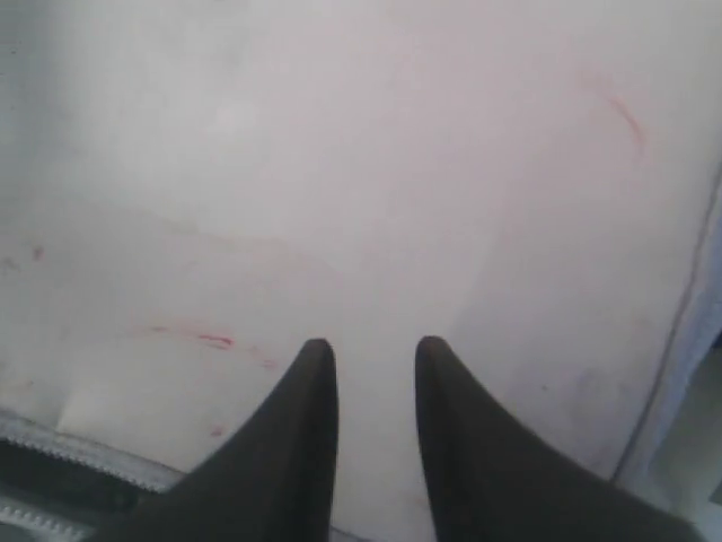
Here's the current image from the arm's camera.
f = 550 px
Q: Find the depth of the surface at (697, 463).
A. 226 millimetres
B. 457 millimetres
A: A.
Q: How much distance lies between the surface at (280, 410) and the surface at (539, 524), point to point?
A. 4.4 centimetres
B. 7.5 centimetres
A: A.
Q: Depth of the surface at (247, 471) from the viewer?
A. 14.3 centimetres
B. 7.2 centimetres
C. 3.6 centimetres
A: B.
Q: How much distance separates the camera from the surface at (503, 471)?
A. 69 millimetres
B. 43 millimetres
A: A.
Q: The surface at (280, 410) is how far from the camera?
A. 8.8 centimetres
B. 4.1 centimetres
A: A.
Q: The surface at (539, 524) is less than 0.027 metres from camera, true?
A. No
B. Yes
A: A.
